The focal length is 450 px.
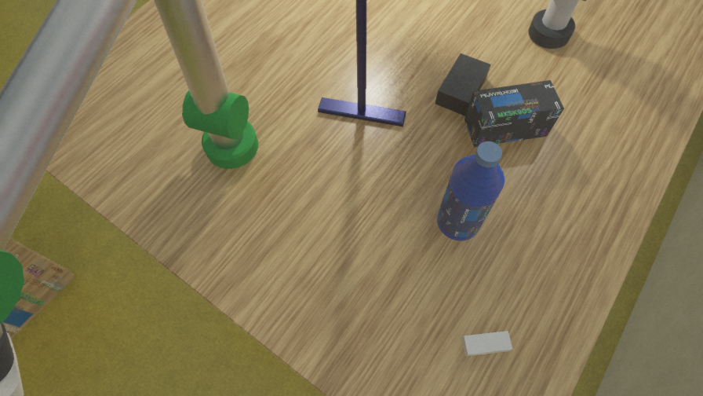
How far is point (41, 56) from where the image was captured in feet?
1.22

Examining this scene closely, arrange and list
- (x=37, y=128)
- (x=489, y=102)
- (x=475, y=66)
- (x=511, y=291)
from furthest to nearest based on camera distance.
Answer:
(x=475, y=66) > (x=489, y=102) > (x=511, y=291) > (x=37, y=128)

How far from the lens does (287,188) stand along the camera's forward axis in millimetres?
761

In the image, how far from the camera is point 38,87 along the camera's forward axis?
36.6 centimetres

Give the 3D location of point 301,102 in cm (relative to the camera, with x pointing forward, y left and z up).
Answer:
(84.7, 9.4, 18.0)

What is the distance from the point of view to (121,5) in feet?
1.38

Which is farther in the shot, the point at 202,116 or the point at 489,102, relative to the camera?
the point at 489,102

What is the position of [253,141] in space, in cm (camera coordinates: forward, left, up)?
(77.0, 16.8, 9.8)

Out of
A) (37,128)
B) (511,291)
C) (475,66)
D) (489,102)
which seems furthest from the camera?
(475,66)

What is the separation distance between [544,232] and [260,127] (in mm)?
519

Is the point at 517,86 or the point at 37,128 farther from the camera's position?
the point at 517,86

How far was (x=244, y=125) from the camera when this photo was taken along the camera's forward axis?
2.410 ft

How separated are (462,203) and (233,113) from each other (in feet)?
1.20

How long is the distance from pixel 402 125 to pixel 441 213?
201mm

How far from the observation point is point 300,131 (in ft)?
2.68

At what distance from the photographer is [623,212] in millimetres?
726

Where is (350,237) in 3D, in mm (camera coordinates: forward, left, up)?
(717, 2, -63)

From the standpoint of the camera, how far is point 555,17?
0.85m

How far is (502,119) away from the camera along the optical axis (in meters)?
0.73

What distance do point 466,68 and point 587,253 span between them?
0.38 meters

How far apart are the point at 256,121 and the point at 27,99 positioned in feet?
1.57

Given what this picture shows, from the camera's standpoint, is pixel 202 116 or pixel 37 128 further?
pixel 202 116

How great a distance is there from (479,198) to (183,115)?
17.95 inches
